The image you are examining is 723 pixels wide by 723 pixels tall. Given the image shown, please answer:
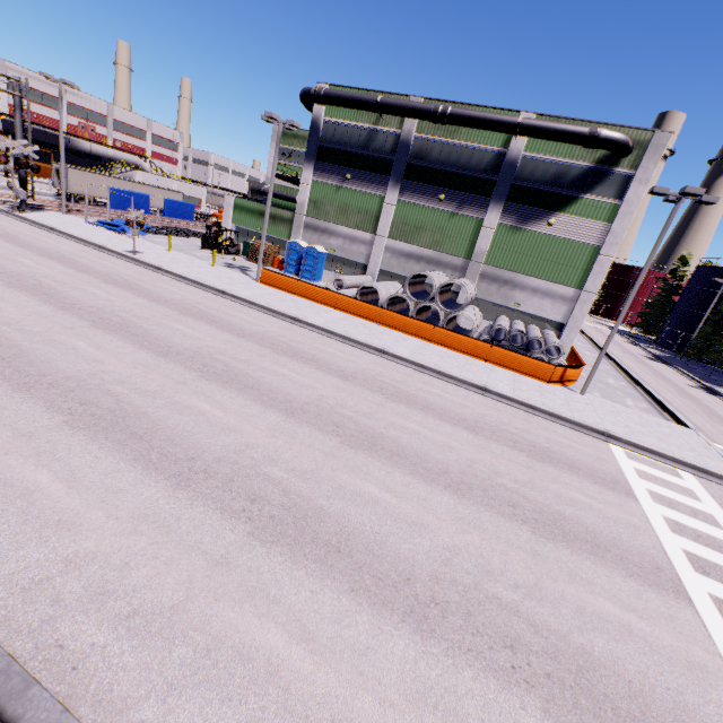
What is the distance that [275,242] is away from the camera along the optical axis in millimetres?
34188

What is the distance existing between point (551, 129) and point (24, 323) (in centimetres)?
2865

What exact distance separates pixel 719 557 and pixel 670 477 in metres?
4.26

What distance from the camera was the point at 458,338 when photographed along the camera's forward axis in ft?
66.9

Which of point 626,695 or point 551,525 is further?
point 551,525

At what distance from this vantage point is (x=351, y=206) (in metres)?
30.5

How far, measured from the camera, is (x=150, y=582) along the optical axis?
5.21 metres

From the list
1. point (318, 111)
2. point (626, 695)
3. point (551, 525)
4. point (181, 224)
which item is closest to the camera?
point (626, 695)

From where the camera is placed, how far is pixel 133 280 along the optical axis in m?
18.9

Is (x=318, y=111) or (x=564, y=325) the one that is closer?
(x=564, y=325)

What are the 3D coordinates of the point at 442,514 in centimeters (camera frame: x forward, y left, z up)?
(808, -180, -342)

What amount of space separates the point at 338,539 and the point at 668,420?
72.2ft

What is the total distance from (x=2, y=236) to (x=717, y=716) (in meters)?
32.4

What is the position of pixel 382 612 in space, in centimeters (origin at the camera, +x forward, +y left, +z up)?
(564, -33, -392)

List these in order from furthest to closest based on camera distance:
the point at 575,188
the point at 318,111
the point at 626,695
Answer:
the point at 318,111, the point at 575,188, the point at 626,695

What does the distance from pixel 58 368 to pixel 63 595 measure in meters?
7.04

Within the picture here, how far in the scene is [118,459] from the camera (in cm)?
723

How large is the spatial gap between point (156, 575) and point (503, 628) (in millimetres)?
5495

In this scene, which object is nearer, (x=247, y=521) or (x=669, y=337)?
(x=247, y=521)

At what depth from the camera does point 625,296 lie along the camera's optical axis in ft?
261

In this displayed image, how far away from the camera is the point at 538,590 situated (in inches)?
268

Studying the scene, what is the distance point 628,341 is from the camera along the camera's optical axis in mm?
51156

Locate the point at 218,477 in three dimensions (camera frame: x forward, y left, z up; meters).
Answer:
(7.45, 2.94, -2.39)
